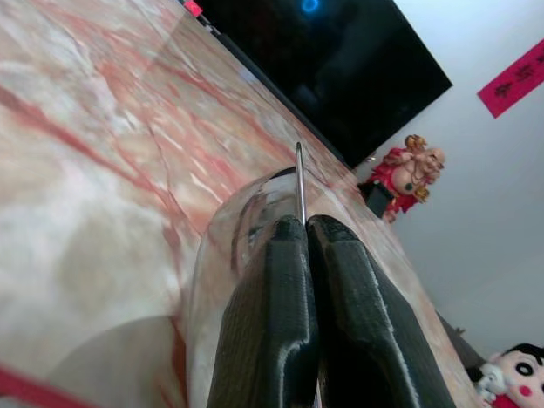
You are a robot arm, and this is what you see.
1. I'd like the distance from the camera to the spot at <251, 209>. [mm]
149 mm
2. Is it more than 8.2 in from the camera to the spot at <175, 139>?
yep
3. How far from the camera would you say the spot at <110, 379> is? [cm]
14.8 cm
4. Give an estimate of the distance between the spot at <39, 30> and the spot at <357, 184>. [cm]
78.2 cm
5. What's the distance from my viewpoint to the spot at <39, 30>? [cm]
30.4 cm
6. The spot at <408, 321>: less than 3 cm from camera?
nope
